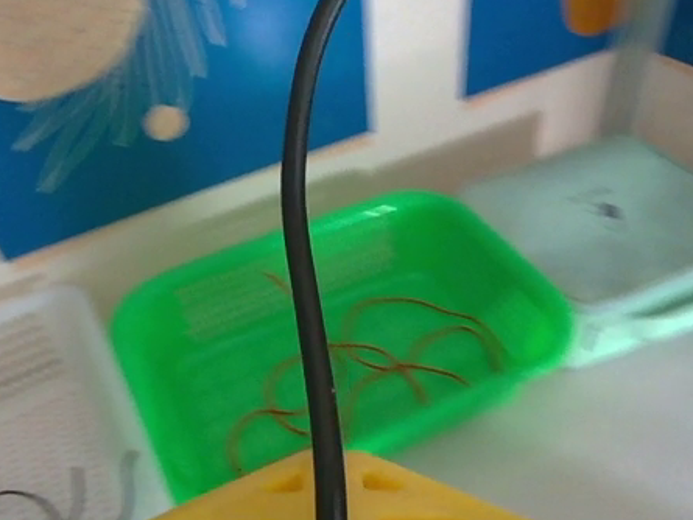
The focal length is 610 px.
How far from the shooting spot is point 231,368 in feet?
2.027

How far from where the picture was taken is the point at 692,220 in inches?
24.39

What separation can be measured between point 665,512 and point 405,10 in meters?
0.521

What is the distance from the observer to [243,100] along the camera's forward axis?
606mm

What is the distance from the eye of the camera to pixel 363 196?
0.763 m

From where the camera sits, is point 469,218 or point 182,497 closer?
point 182,497

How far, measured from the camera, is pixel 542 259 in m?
0.589

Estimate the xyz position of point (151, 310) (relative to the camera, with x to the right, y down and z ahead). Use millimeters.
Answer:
(-187, 49, 582)

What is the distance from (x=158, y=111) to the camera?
56.8cm

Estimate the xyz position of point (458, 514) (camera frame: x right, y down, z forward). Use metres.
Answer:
(0.013, 0.030, 0.072)

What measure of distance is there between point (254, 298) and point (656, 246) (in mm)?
400

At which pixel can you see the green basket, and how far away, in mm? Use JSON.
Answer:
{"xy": [510, 273], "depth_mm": 583}

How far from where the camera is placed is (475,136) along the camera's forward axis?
0.801m

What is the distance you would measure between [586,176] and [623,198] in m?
0.048

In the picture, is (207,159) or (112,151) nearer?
(112,151)

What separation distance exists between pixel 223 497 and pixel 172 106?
21.49 inches

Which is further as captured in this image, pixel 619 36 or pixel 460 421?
pixel 619 36

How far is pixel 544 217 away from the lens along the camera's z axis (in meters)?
0.634
